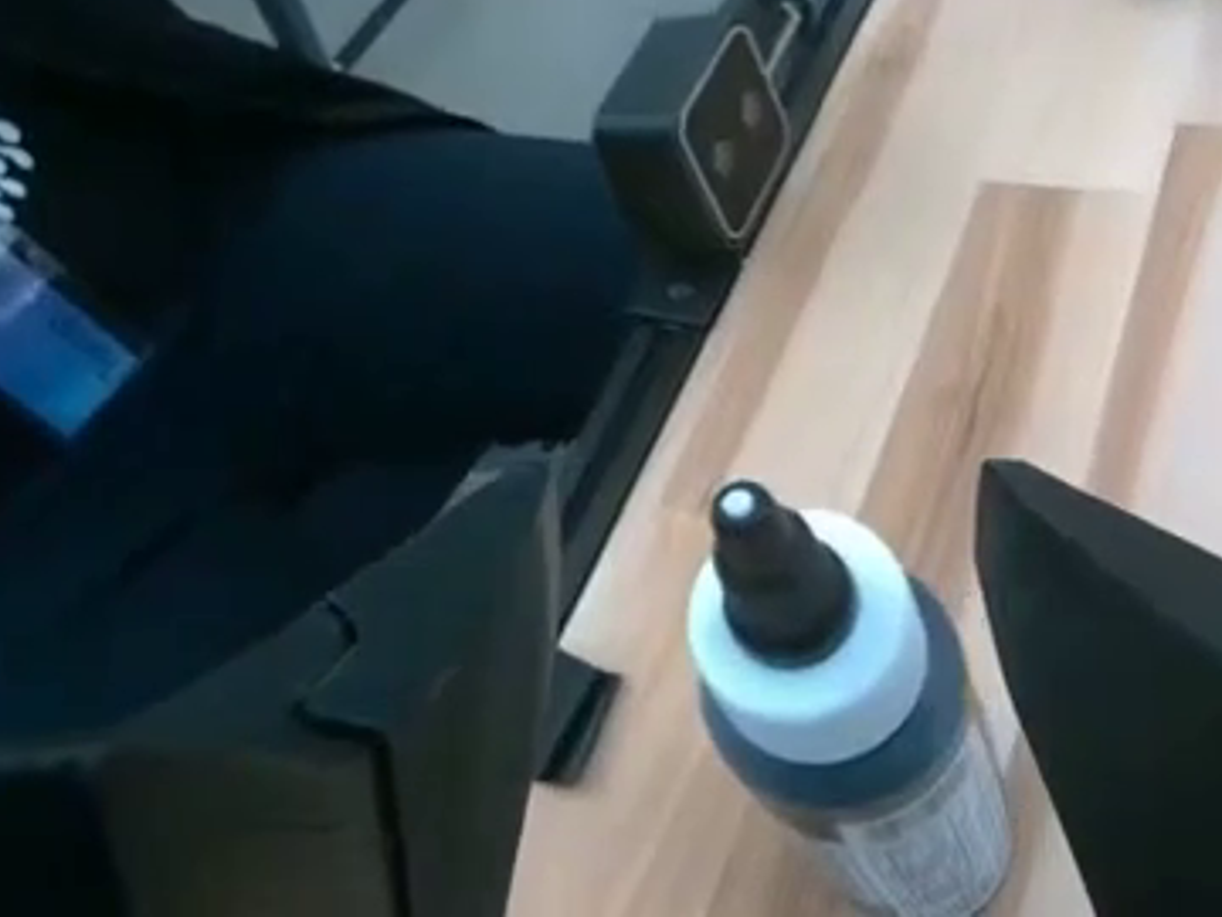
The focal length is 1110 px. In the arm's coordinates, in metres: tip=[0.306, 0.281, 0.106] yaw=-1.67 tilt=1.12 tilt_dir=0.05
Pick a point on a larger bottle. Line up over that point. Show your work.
Larger bottle: at (836, 691)
Spot straight below the gripper: (782, 535)
Gap right in the picture: about 0.002 m
Gap up in the picture: about -0.009 m
Picture right, in the arm's axes = (cos(yaw), sin(yaw)) = (cos(-1.67), sin(-1.67)) = (-0.099, -0.995)
Picture up, in the arm's axes = (-sin(yaw), cos(yaw)) = (0.995, -0.099)
Move = gap right * picture right + gap up * picture up = 0.002 * (-0.099, -0.995) + (-0.009) * (0.995, -0.099) = (-0.009, -0.001) m
New position = tip + move = (0.306, 0.281) + (-0.009, -0.001) = (0.297, 0.280) m
Distance to move = sqrt((-0.009)^2 + (-0.001)^2) = 0.009 m
Lined up before moving (within 0.02 m)? 0.009 < 0.02, so yes
